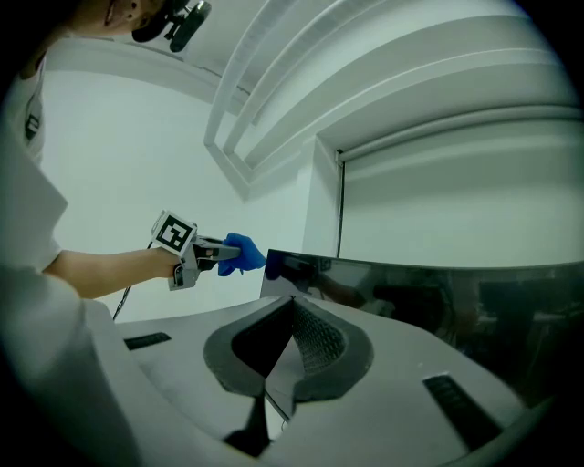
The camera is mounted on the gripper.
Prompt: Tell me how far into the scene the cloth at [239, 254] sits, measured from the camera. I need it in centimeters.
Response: 33.1 centimeters

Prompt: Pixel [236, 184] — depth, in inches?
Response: 44.7 inches

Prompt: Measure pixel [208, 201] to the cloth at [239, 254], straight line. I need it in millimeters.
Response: 873 millimeters

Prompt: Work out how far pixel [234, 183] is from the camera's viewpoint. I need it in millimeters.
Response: 1123 millimeters

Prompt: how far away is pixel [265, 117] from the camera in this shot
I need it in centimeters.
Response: 96.6 centimeters

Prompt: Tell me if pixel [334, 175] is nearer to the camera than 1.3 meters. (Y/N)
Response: Y

